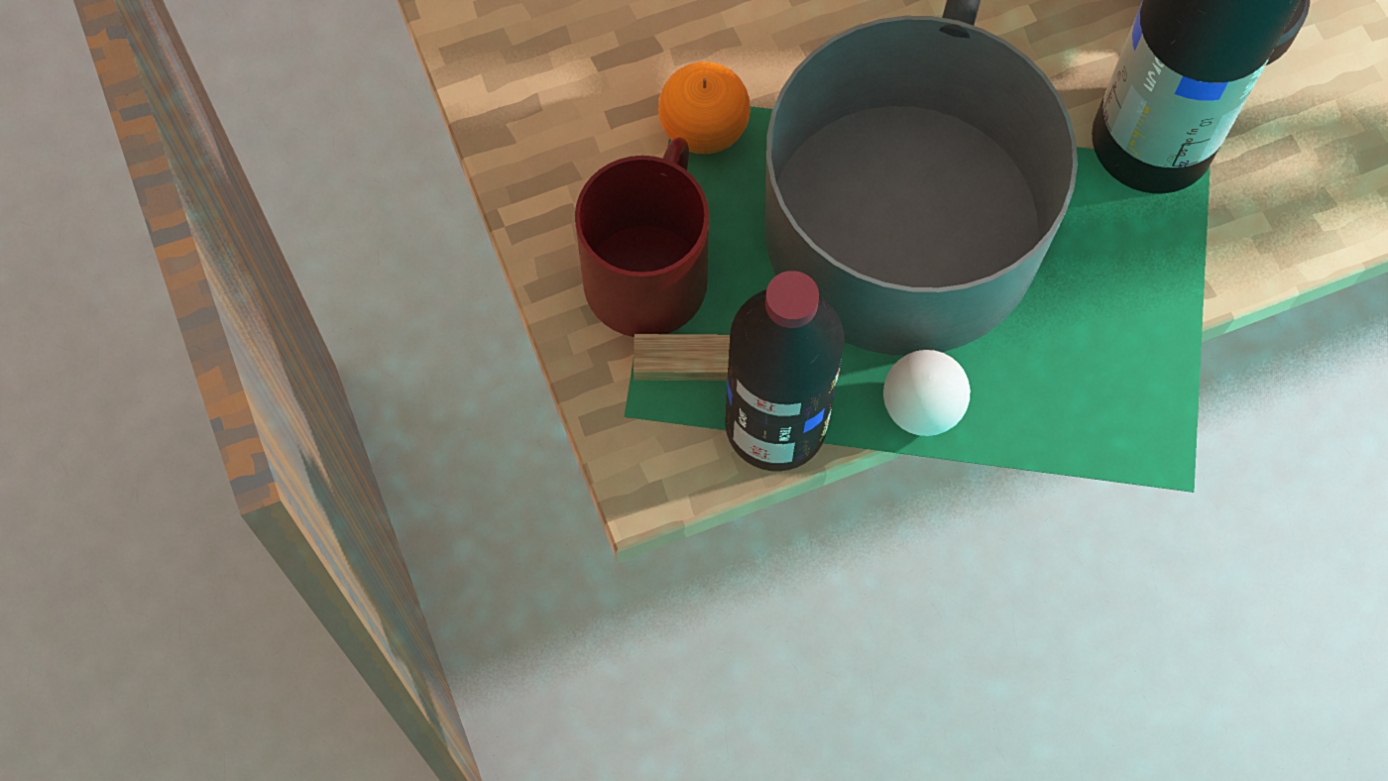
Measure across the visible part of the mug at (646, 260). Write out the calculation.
True span ≈ 12.2 cm
Endpoints: (634, 156), (656, 333)
Span in pixels = sqrt((656 - 634)^2 + (333 - 156)^2) = 178 px
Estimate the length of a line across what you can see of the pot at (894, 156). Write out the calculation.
True span ≈ 21.4 cm
Endpoints: (807, 57), (1021, 300)
Span in pixels = sqrt((1021 - 807)^2 + (300 - 57)^2) = 324 px
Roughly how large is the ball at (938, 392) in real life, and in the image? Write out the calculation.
True span ≈ 5.5 cm
Endpoints: (883, 392), (969, 392)
Span in pixels = 969 - 883 = 86 px
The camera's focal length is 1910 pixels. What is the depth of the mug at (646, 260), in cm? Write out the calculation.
Depth = focal length * true span / span in pixels = 1910 * 12.2 / 178 = 130.9 cm
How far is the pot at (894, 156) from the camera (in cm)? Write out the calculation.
Depth = focal length * true span / span in pixels = 1910 * 21.4 / 324 = 126.2 cm
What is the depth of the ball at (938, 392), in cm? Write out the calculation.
Depth = focal length * true span / span in pixels = 1910 * 5.5 / 86 = 122.2 cm
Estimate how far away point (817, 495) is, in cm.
209.6
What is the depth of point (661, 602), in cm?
205.3
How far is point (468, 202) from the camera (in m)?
2.220
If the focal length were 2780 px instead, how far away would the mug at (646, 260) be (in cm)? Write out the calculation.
Depth = focal length * true span / span in pixels = 2780 * 12.2 / 178 = 190.5 cm
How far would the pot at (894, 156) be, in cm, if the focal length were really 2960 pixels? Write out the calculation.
Depth = focal length * true span / span in pixels = 2960 * 21.4 / 324 = 195.5 cm
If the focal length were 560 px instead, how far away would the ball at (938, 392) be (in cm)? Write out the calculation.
Depth = focal length * true span / span in pixels = 560 * 5.5 / 86 = 35.8 cm
